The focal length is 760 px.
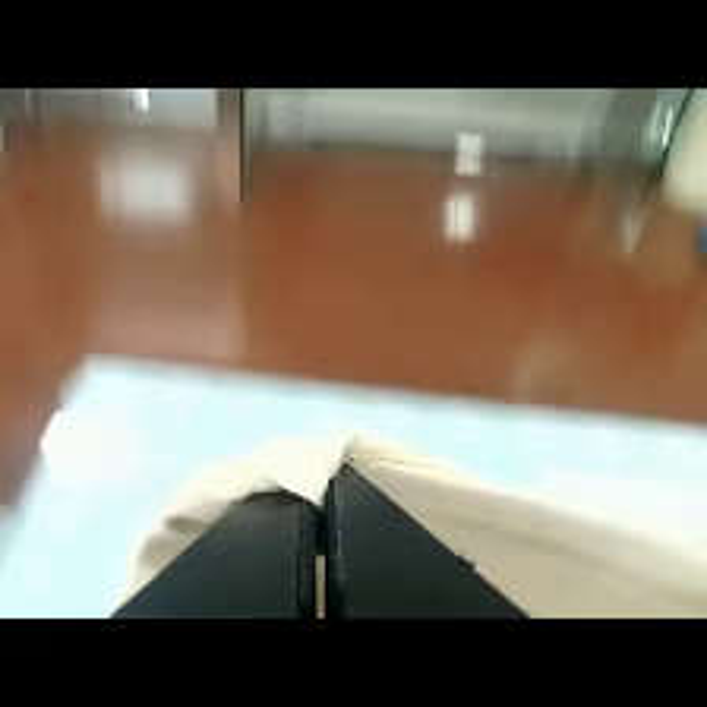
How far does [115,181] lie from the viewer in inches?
39.58

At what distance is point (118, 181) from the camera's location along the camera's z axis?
39.60 inches
